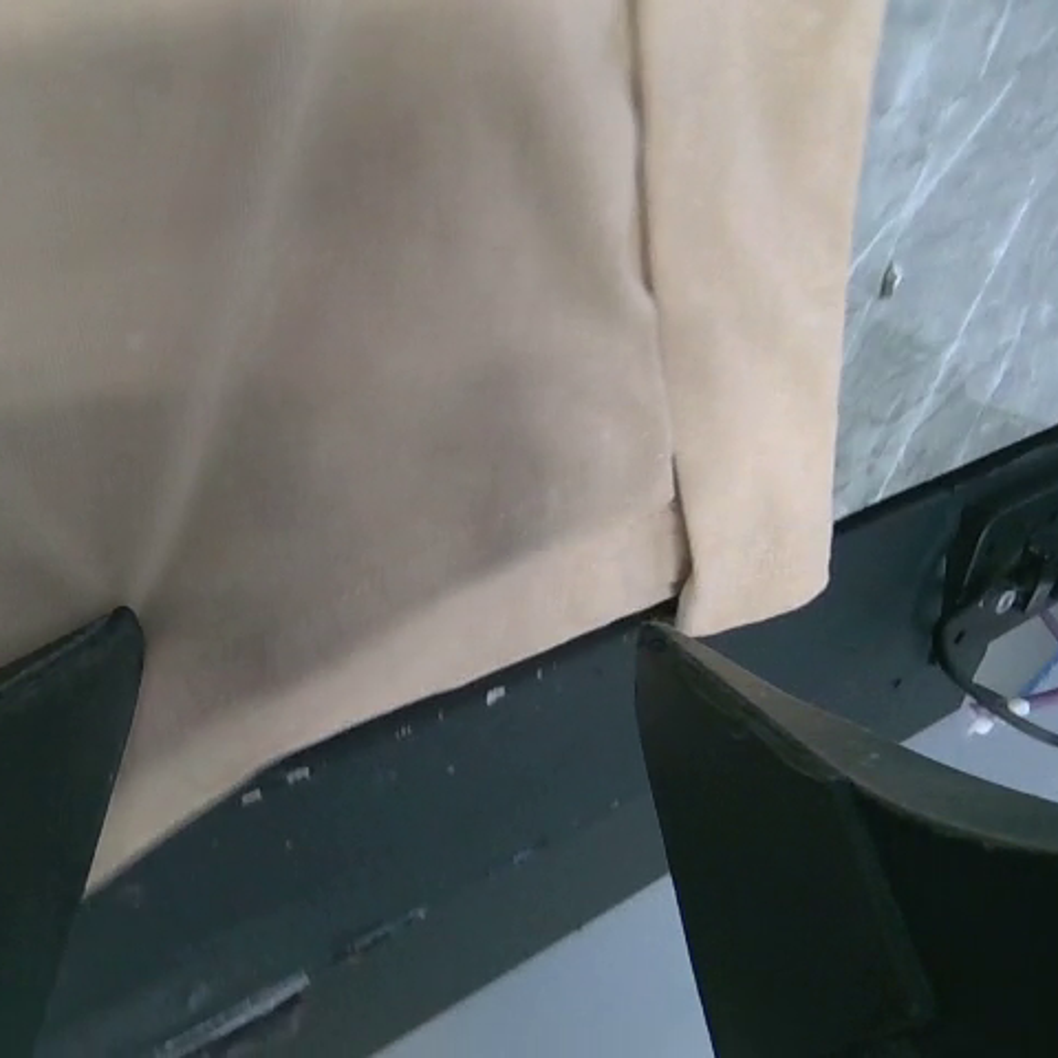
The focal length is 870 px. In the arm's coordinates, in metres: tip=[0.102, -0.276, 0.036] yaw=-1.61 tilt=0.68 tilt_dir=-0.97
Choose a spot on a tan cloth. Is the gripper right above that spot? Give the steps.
Tan cloth: pixel (316, 331)
Where the gripper would land: (313, 569)
Error right in the image ≈ 0.002 m
Error up in the image ≈ 0.047 m
Image right, in the arm's axes = (cos(yaw), sin(yaw)) = (cos(-1.61), sin(-1.61)) = (-0.039, -0.999)
Image up, in the arm's axes = (-sin(yaw), cos(yaw)) = (0.999, -0.039)
Move = error right * image right + error up * image up = 0.002 * (-0.039, -0.999) + 0.047 * (0.999, -0.039) = (0.047, -0.004) m
Goal = tip + move = (0.102, -0.276) + (0.047, -0.004) = (0.149, -0.280) m
Distance to move = sqrt(0.047^2 + (-0.004)^2) = 0.047 m
Lined up (within 0.02 m)? 0.047 >= 0.02, so no
